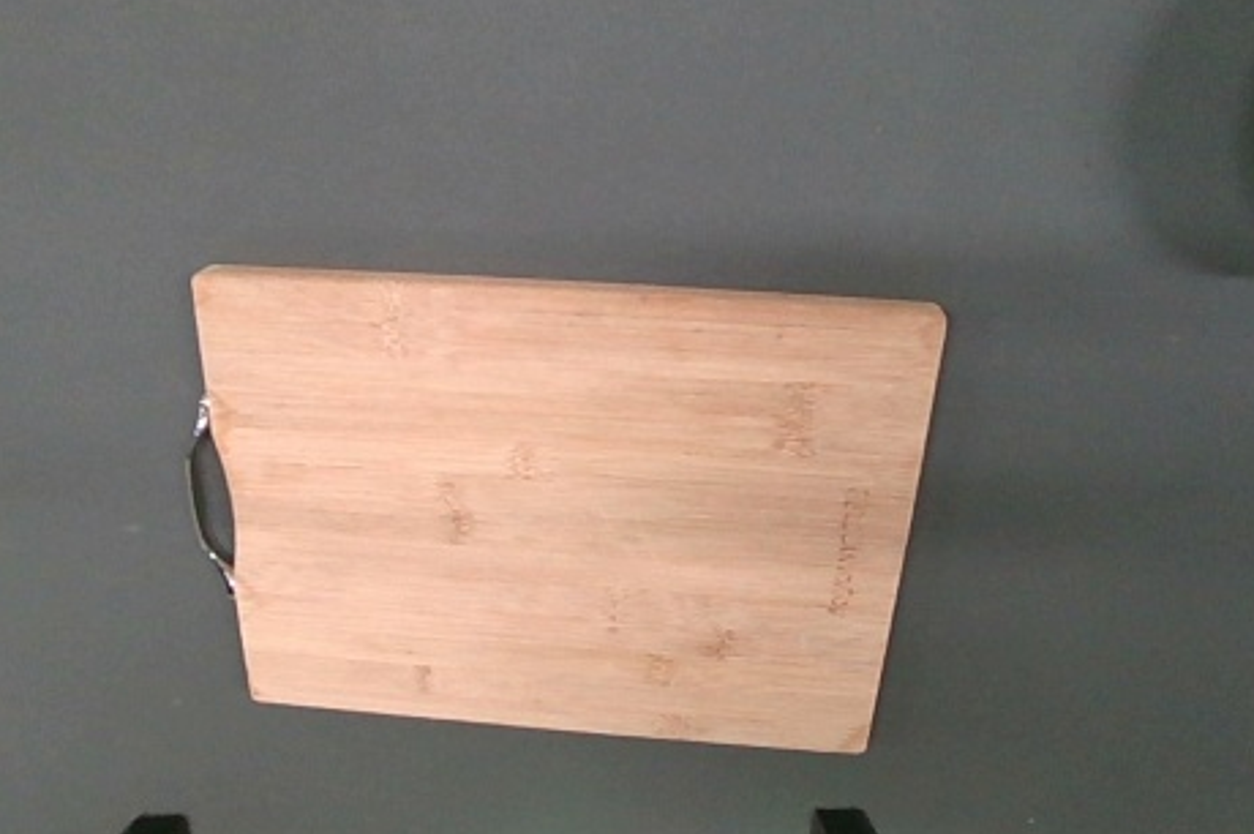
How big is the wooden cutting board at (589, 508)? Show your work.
Actual span ≈ 32.2 cm
Edge pixels: (230, 486), (905, 529)
Apparent span = √((905 - 230)² + (529 - 486)²) = 676 px
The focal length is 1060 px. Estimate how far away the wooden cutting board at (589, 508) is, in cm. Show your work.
Distance = focal length × actual span / apparent span = 1060 × 32.2 / 676 = 50.5 cm
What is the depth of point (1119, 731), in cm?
53.9
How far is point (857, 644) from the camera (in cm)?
51.8
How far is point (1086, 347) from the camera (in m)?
0.455
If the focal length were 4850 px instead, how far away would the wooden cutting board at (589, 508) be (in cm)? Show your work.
Distance = focal length × actual span / apparent span = 4850 × 32.2 / 676 = 231.0 cm
